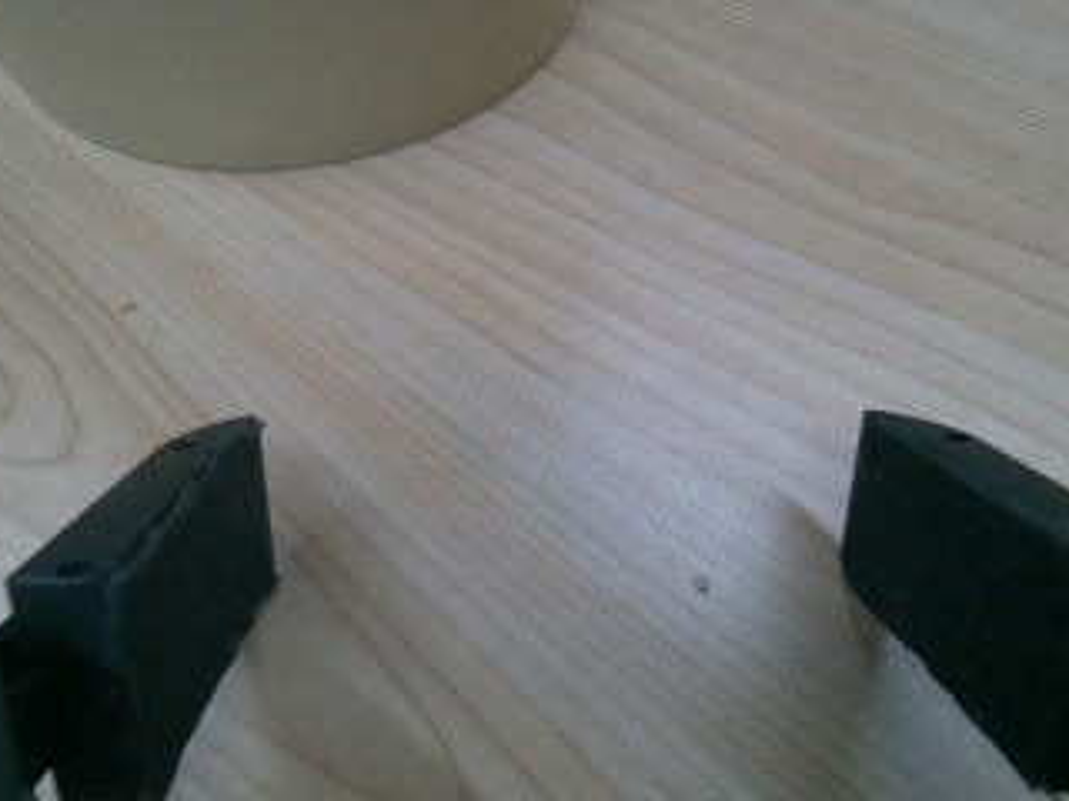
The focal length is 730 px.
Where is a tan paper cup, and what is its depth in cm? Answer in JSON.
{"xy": [218, 85], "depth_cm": 12.1}
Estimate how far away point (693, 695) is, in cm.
9.3
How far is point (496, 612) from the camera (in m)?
0.10
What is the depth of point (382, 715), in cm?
9.2
